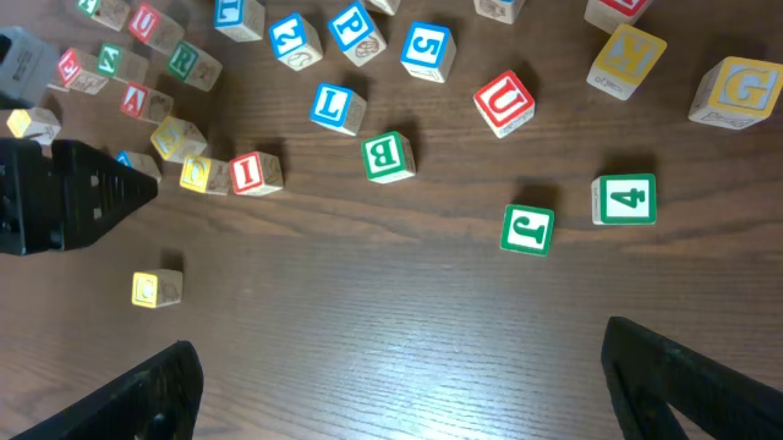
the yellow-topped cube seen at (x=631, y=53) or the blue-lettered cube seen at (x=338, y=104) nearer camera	the yellow-topped cube
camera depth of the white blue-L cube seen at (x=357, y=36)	0.299 meters
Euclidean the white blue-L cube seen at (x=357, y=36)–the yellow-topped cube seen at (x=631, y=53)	0.185 meters
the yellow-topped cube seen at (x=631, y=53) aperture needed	0.030 meters
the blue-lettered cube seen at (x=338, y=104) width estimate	0.040 meters
